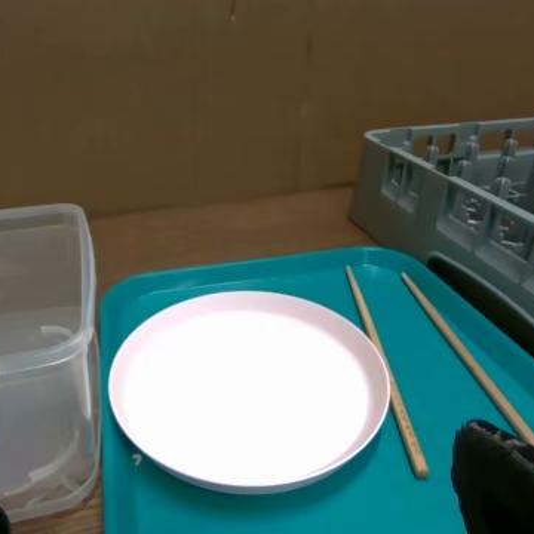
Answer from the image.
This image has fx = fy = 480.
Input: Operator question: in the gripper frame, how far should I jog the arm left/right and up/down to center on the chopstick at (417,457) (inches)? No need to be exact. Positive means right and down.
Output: (+5, +6)
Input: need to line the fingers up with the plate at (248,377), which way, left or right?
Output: right
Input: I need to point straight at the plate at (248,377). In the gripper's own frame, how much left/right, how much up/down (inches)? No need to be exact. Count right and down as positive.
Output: (+1, +6)
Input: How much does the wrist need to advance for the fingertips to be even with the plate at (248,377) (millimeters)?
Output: 204
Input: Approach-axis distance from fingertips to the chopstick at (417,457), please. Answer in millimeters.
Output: 135
